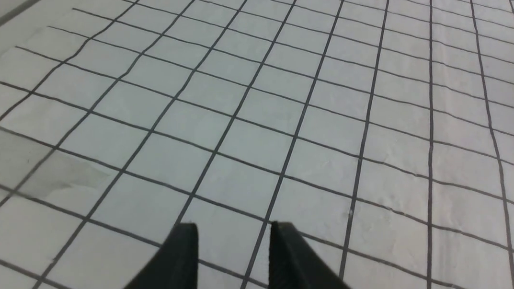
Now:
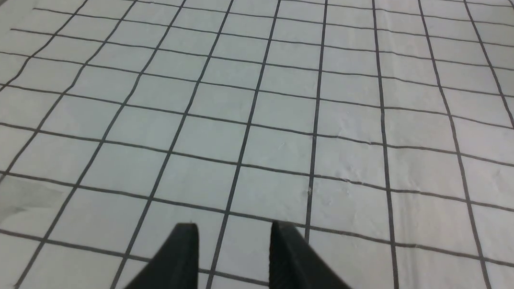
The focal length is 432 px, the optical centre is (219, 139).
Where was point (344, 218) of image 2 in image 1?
[382, 246]
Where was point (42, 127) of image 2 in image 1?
[95, 109]
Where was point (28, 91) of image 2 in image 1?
[85, 71]
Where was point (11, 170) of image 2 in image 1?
[61, 146]
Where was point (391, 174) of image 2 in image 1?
[434, 209]
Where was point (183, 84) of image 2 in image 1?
[234, 87]
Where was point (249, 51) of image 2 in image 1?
[302, 64]
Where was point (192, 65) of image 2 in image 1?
[244, 69]
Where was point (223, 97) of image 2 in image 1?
[272, 106]
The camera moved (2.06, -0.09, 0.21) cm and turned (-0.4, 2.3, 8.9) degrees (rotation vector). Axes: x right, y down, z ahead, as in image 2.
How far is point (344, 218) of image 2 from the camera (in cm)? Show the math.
In image 1: (382, 246)
Lens distortion: small
Without the rotation = (382, 246) rotated by (0.4, -2.3, -8.9) degrees = (376, 217)
Disparity in x = 376 − 344 = 32 px
Pixels from centre = 376 − 219 = 157 px
Depth = (focal length × move right − pixels from centre × move ahead) ÷ disparity = (432 × 2.06 − 157 × 0.21) ÷ 32 = (889.92 − 32.97) ÷ 32 = 856.95 ÷ 32 = 26.8 cm
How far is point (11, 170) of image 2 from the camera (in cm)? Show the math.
In image 1: (61, 146)
Lens distortion: small
Without the rotation = (61, 146) rotated by (0.4, -2.3, -8.9) degrees = (44, 169)
Disparity in x = 44 − 11 = 33 px
Pixels from centre = 44 − 219 = -175 px
Depth = (focal length × move right − pixels from centre × move ahead) ÷ disparity = (432 × 2.06 − (-175) × 0.21) ÷ 33 = (889.92 − (-36.75)) ÷ 33 = 926.67 ÷ 33 = 28.1 cm
